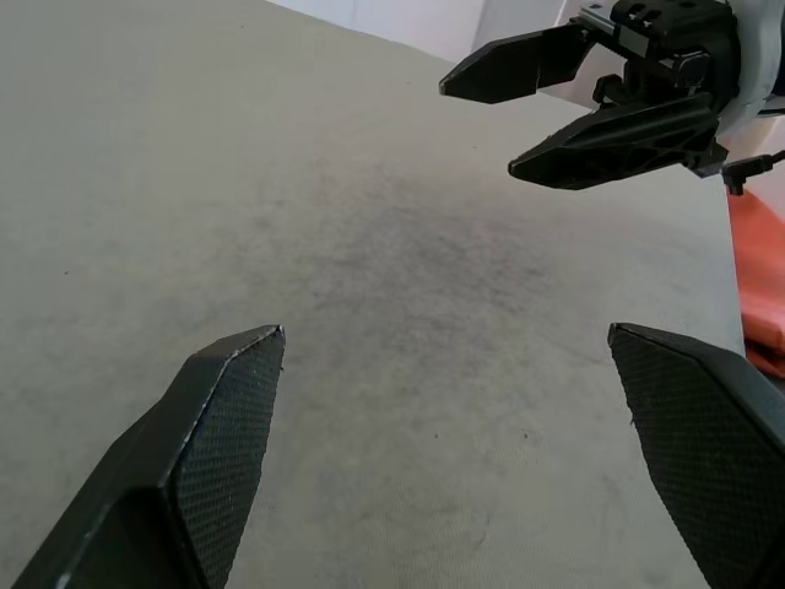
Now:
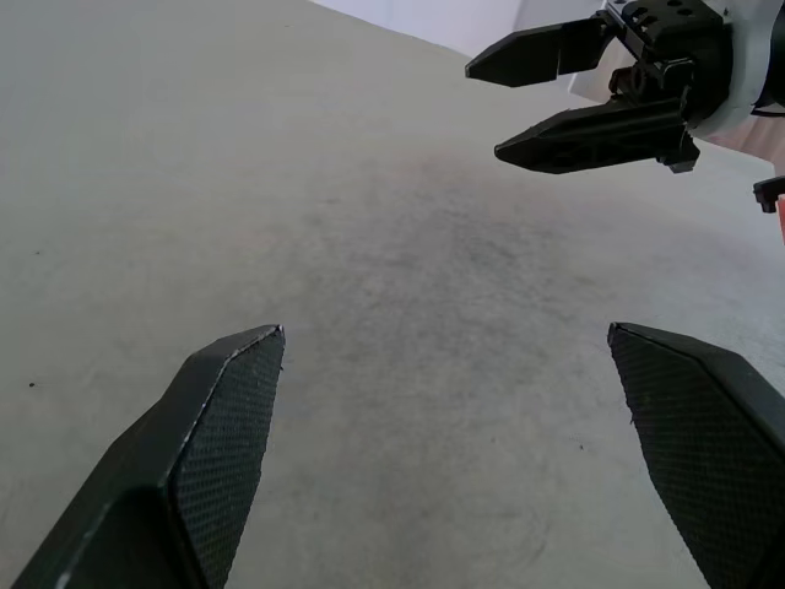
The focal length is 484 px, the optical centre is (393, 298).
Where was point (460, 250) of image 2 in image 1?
[410, 247]
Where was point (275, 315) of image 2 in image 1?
[217, 320]
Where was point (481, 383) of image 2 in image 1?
[426, 379]
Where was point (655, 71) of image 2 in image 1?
moved
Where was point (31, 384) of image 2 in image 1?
out of view
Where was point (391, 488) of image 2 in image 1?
[332, 489]
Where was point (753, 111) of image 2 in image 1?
moved
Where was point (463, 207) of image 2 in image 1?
[414, 204]
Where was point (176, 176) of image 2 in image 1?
[119, 183]
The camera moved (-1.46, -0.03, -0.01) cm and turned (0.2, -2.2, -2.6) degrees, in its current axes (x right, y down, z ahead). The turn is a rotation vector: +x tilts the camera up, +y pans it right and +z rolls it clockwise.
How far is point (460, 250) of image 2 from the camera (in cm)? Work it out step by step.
In image 1: (410, 247)
Lens distortion: small
With the camera's turn undone = (410, 247) rotated by (-0.2, 2.2, 2.6) degrees = (431, 250)
Shift in x = 431 - 460 = -29 px
Pixels from centre = 431 - 393 = 38 px
Depth = (focal length × move right - pixels from centre × move ahead) / shift = (484 × (-1.46) - 38 × (-0.01)) / (-29) = (-706.64 - (-0.38)) / (-29) = -706.26 / (-29) = 24.4 cm
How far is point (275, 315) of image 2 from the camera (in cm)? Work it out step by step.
In image 1: (217, 320)
Lens distortion: small
With the camera's turn undone = (217, 320) rotated by (-0.2, 2.2, 2.6) degrees = (237, 314)
Shift in x = 237 - 275 = -38 px
Pixels from centre = 237 - 393 = -156 px
Depth = (focal length × move right - pixels from centre × move ahead) / shift = (484 × (-1.46) - (-156) × (-0.01)) / (-38) = (-706.64 - 1.56) / (-38) = -708.2 / (-38) = 18.6 cm
